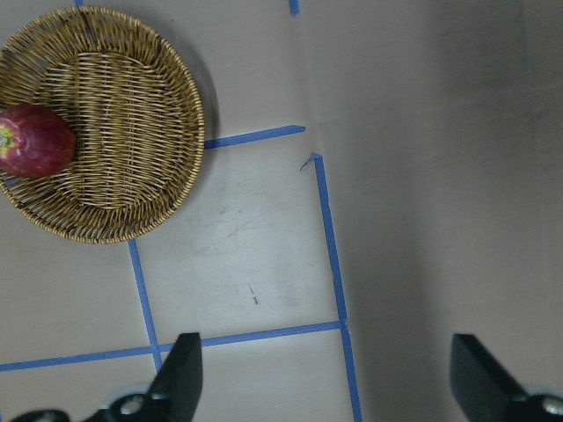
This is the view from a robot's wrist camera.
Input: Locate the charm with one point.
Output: not in the image
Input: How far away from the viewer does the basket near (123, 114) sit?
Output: 0.470 metres
